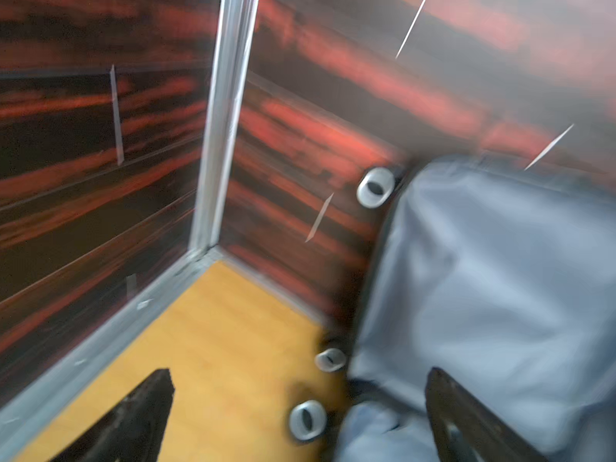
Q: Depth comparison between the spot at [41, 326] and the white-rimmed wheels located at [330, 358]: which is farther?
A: the white-rimmed wheels located at [330, 358]
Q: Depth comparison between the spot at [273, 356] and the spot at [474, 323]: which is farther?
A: the spot at [273, 356]
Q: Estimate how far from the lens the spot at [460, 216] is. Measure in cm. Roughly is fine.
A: 34cm
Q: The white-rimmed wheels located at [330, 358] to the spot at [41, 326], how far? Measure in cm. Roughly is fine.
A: 48cm
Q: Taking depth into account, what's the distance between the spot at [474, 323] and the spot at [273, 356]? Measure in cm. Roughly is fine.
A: 34cm
